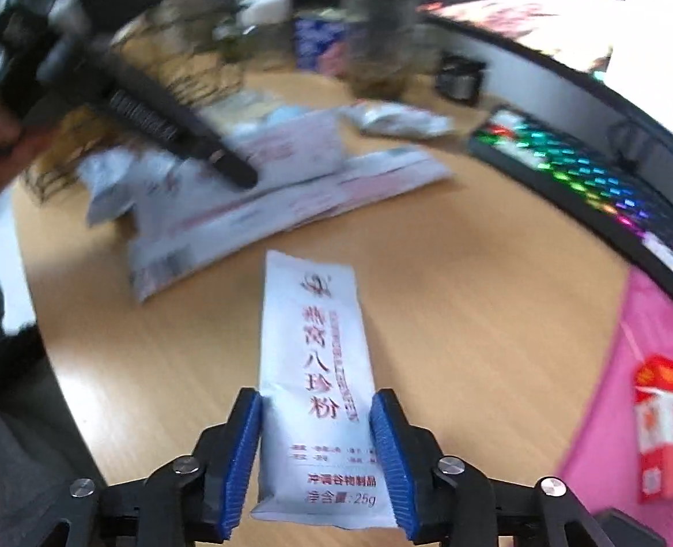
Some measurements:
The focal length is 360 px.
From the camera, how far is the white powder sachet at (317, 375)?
around 12.9 cm
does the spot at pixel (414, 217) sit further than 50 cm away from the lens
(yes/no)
no
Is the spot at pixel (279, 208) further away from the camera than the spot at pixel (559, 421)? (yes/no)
yes
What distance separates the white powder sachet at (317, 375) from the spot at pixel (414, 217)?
around 15.1 cm
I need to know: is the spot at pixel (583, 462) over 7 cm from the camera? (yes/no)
yes
